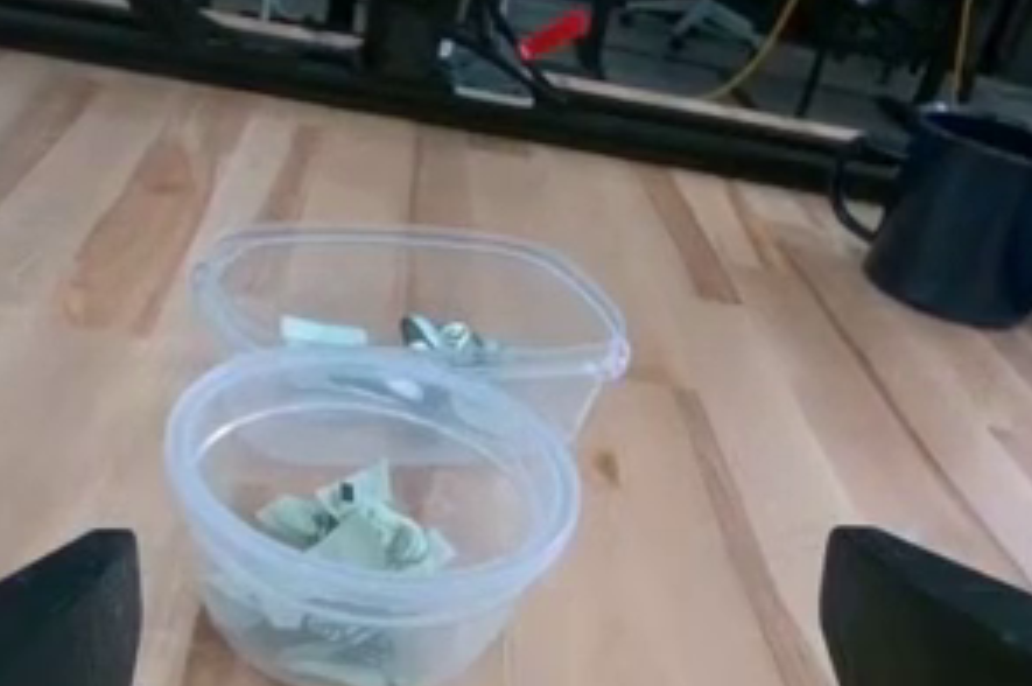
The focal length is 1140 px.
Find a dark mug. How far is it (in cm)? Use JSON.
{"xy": [995, 187], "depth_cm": 55.6}
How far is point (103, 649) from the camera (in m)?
0.095
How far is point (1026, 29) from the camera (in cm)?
384.5
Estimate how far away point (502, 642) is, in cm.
31.9
